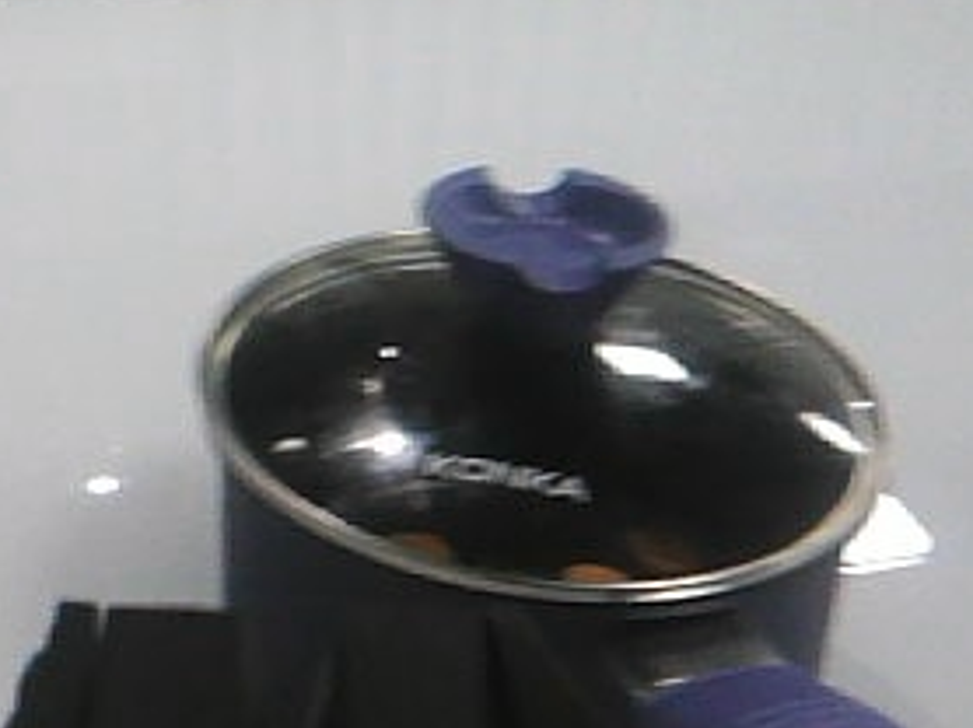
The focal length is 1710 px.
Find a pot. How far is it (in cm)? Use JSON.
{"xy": [505, 407], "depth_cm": 40.0}
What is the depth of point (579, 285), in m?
0.389
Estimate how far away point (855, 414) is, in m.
0.422
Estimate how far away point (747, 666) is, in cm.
35.8
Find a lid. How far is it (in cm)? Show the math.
Location: (621, 432)
Edge pixels: (204, 374), (869, 396)
Span in pixels = √((869 − 204)² + (396 − 374)²) = 665 px
Actual span ≈ 16.6 cm
Depth = focal length × actual span / span in pixels = 1710 × 16.6 / 665 = 42.7 cm
